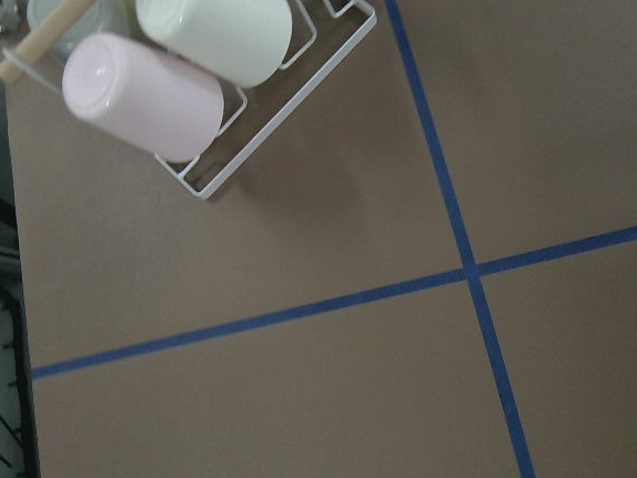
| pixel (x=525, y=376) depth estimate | 37.7 cm. |
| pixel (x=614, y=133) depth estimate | 39.3 cm. |
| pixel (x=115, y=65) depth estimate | 31.5 cm. |
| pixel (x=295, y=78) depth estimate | 46.3 cm. |
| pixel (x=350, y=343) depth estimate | 41.1 cm. |
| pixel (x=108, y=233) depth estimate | 48.1 cm. |
